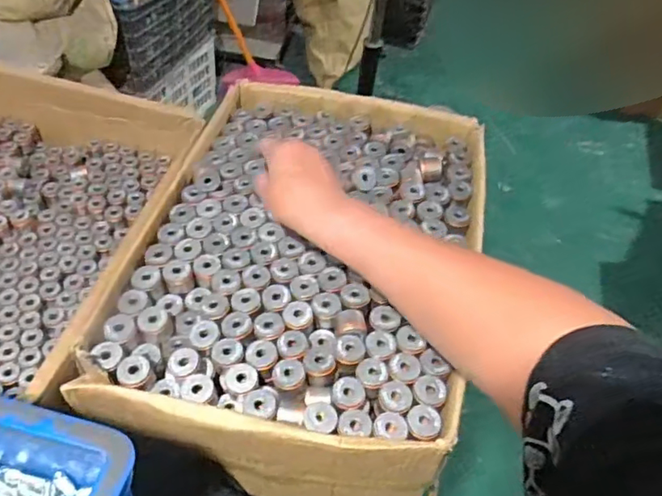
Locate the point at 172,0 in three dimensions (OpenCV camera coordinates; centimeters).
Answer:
(-47.2, -73.3, 165.2)

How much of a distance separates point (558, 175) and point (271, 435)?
1838 millimetres

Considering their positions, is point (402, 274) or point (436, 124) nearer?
point (402, 274)

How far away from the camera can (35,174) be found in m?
0.71

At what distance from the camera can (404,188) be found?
62.0 cm

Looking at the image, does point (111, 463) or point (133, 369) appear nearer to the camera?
point (111, 463)

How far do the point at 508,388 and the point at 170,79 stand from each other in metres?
1.73

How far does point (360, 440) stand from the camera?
1.355ft

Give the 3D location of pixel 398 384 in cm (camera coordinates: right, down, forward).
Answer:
(5.7, 11.6, 46.2)

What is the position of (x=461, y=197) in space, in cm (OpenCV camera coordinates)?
(14.6, -5.6, 62.7)

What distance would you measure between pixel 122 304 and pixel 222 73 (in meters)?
1.78

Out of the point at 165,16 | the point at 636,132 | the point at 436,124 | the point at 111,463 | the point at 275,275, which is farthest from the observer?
the point at 636,132

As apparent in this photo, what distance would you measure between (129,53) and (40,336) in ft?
4.05

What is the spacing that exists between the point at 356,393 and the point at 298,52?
7.084 feet

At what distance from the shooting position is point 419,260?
0.41 meters

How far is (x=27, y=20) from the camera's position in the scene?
1.25 m

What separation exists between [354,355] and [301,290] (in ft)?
0.28

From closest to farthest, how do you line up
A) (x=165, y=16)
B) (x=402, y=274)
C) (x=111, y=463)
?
(x=111, y=463)
(x=402, y=274)
(x=165, y=16)

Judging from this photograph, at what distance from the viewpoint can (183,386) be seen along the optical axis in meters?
0.45

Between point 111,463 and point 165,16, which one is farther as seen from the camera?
point 165,16

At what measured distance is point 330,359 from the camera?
473mm

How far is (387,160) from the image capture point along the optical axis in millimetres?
653

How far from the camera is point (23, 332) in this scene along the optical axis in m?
0.57
